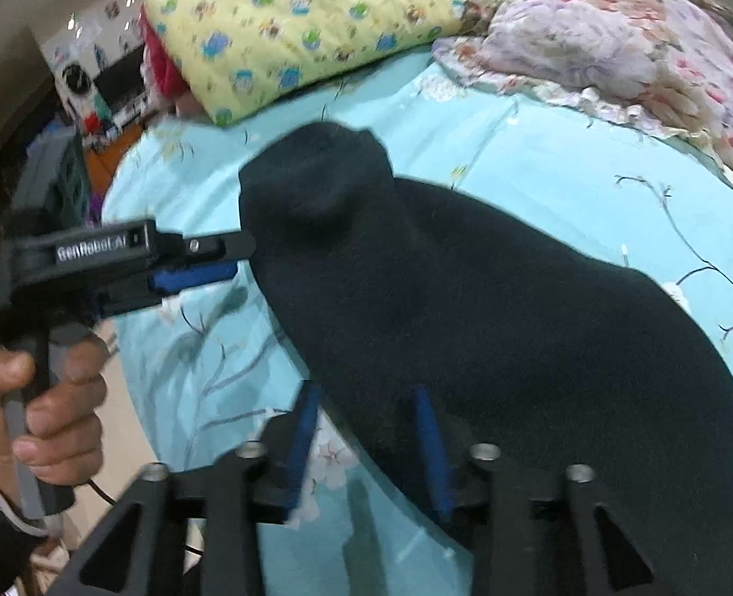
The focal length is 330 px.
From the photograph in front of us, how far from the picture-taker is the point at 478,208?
18.9cm

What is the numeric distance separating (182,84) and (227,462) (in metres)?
0.446

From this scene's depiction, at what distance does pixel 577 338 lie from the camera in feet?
0.422

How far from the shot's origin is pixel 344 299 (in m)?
0.180

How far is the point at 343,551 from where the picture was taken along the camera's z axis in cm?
12.7

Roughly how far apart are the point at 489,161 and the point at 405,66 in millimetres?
229

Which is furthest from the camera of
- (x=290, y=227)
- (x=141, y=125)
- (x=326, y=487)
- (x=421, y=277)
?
(x=141, y=125)

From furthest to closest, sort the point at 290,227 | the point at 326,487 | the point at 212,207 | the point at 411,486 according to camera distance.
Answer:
the point at 212,207, the point at 290,227, the point at 326,487, the point at 411,486

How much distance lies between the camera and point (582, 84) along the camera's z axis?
9.84 inches

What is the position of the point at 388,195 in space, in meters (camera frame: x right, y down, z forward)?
(0.014, -0.066, 0.204)

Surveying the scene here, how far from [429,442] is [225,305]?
198 mm

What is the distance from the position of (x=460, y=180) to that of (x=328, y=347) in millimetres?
166

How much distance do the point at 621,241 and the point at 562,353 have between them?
0.115 metres

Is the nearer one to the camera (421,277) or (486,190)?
(421,277)

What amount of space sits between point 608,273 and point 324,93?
39.3 centimetres

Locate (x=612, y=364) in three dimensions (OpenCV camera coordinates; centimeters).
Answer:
(11.3, 3.0, 11.7)

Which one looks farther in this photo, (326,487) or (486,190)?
(486,190)

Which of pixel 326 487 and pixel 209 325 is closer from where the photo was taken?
pixel 326 487

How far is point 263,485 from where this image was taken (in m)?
0.069

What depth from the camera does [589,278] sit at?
0.457ft

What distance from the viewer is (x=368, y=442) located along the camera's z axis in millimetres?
142

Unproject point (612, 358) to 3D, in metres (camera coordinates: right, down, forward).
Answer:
(0.114, 0.027, 0.118)

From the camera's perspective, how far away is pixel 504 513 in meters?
0.053
